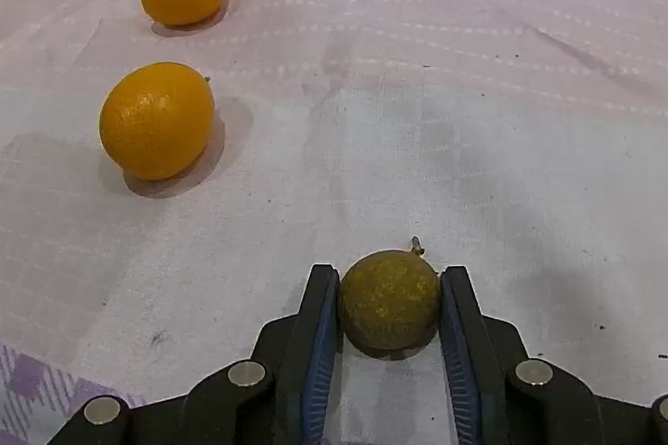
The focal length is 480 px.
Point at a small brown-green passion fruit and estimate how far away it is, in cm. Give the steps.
Pixel: (388, 294)
Edges: (389, 250), (389, 350)
Apparent size = 350 - 250 = 100 px
Real size ≈ 2.3 cm
Distance from the camera = focal length × real size / apparent size = 480 × 2.3 / 100 = 11.0 cm
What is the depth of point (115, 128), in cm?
13.3
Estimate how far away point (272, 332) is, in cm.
9.2
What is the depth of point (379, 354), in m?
0.116
